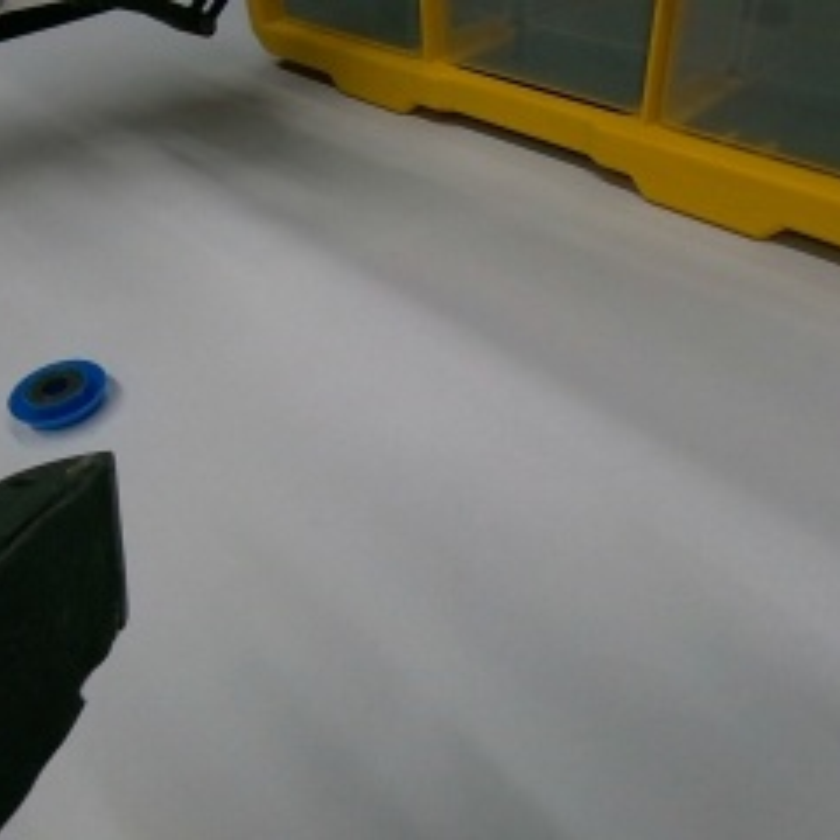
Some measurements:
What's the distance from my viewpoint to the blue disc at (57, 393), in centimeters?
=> Around 23.4 centimeters.
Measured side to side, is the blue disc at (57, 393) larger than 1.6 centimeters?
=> Yes.
